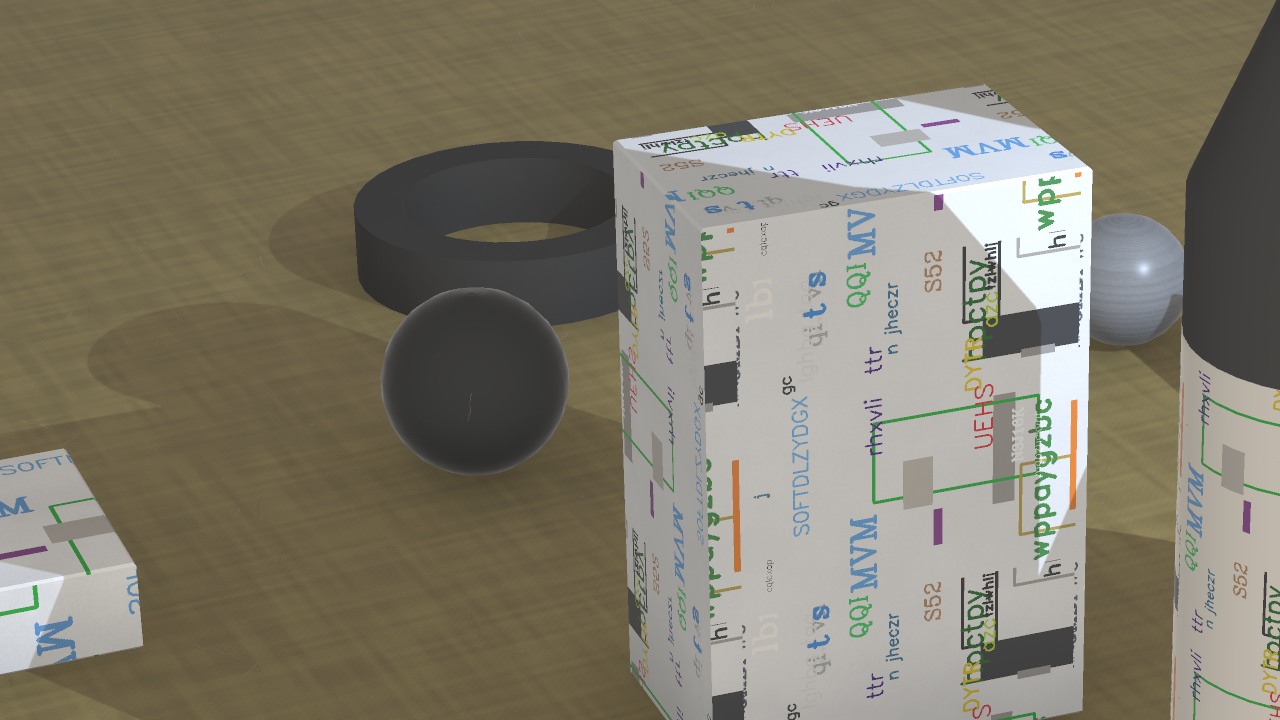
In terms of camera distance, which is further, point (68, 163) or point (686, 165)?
point (68, 163)

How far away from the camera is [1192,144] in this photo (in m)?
1.467

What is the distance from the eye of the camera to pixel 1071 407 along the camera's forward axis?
105.1 cm

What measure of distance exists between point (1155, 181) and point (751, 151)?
42.3cm

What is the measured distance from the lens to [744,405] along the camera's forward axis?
3.340ft

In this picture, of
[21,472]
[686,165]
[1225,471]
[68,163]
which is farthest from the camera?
[68,163]

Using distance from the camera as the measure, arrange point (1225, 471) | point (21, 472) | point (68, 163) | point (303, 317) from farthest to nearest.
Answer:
point (68, 163), point (303, 317), point (21, 472), point (1225, 471)

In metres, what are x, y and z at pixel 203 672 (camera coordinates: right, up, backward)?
(-0.121, -0.086, -1.124)

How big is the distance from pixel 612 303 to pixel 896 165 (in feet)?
1.057

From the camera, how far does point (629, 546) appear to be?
1098 millimetres

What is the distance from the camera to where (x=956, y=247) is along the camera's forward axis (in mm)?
1021

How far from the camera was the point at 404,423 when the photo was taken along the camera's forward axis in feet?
3.978

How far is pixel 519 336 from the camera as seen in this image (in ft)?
3.960

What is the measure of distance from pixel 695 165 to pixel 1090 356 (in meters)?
0.300

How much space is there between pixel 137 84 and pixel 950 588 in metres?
0.589

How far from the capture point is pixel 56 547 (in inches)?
44.79

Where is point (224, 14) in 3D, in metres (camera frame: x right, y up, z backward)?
(-0.166, 0.138, -1.627)

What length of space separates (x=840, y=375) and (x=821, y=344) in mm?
11

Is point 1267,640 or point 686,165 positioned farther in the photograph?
point 686,165

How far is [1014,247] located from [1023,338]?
26 millimetres

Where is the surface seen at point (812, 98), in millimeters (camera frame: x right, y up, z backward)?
(64, 98, -1521)

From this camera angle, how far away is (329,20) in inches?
63.65
